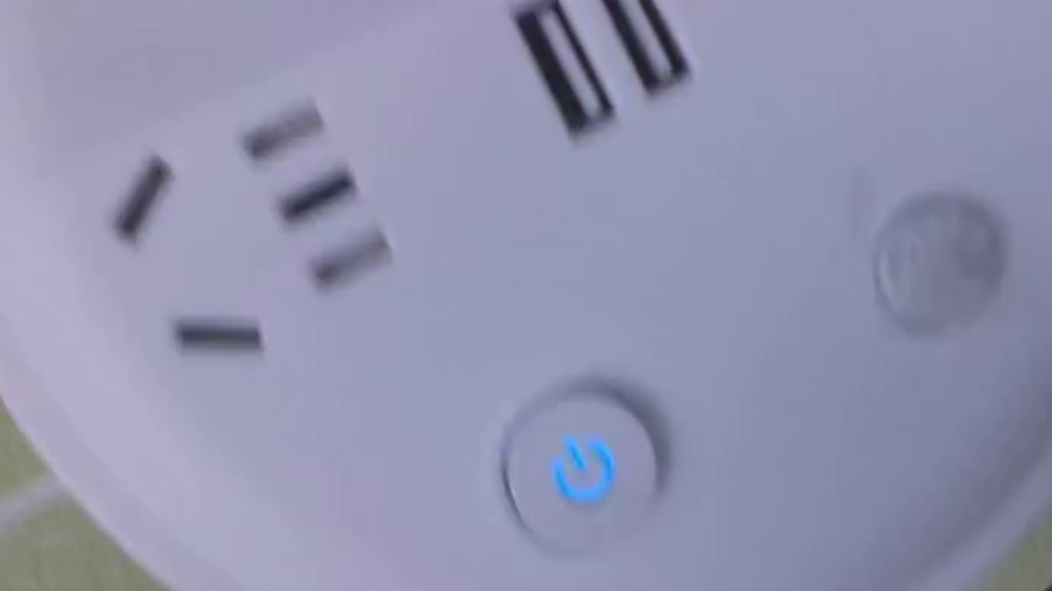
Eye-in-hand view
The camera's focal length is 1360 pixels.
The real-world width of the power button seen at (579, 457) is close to 1.5cm.
